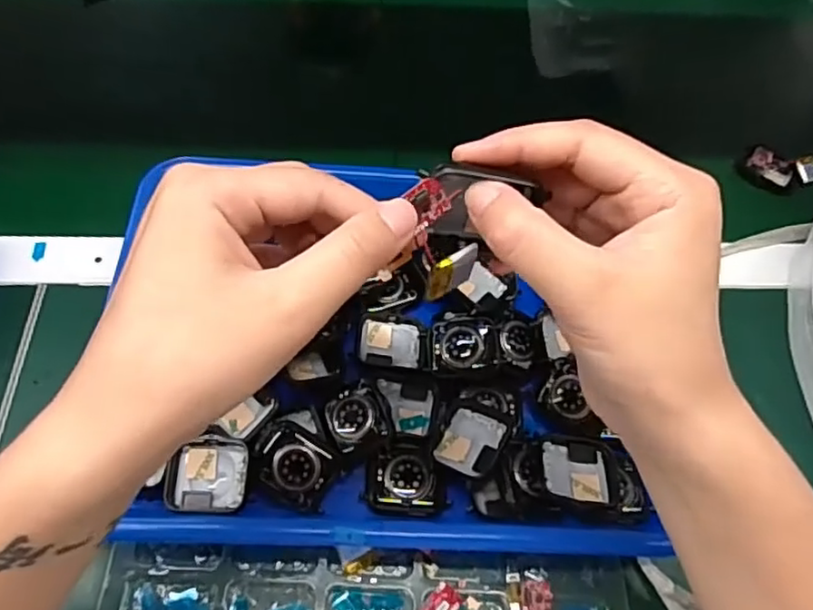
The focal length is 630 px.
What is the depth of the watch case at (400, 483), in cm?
33.2
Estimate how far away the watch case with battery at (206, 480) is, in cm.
31.7
